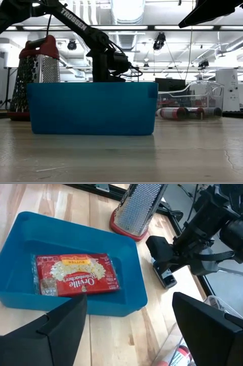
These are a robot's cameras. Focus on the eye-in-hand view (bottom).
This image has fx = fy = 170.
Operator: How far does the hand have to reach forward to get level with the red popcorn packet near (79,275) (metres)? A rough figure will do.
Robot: 0.22
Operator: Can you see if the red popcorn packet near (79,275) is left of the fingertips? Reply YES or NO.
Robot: YES
